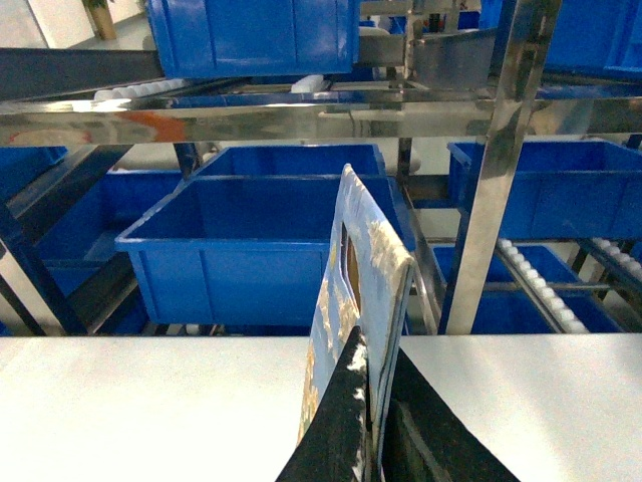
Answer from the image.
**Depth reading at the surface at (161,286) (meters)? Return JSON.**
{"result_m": 0.663}

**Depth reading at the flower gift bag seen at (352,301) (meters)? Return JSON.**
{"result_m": 0.117}

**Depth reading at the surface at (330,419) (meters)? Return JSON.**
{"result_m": 0.066}

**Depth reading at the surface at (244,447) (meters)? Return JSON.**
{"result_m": 0.491}

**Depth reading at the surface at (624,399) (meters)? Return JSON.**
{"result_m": 0.523}

